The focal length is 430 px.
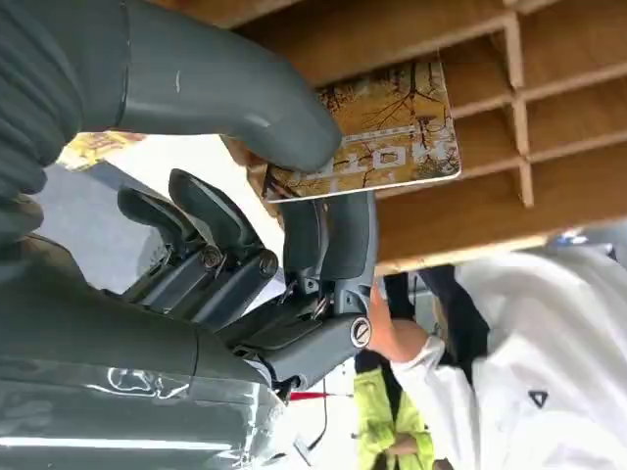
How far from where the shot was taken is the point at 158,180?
37.8 centimetres

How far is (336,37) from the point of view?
14.4cm

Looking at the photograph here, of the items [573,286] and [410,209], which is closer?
[410,209]

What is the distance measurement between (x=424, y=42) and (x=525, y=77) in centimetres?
3.5

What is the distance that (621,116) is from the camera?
14.1cm

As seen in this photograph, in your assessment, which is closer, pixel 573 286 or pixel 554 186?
pixel 554 186

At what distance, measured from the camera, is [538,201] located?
0.552 feet

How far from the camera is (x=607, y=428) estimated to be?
1.774 feet

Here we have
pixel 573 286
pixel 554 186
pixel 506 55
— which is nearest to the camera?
pixel 506 55

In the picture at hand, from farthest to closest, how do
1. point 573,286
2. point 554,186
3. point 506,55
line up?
point 573,286 → point 554,186 → point 506,55

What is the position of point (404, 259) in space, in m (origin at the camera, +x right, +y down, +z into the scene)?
(0.039, 0.011, 0.182)

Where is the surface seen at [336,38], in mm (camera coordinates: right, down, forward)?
(8, -67, 143)

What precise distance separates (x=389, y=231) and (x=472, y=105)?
0.07 metres

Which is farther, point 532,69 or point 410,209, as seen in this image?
point 410,209

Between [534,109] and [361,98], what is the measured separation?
6.8cm

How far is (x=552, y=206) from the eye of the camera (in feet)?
0.54

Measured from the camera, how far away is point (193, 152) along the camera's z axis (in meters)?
0.34

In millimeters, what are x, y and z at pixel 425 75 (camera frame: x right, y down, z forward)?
(36, -51, 133)

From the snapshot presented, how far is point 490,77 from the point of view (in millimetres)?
138

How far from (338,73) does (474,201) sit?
8.3cm

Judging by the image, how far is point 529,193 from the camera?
16.3 centimetres

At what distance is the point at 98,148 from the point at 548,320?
632mm

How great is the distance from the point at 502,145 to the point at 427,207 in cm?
4.3
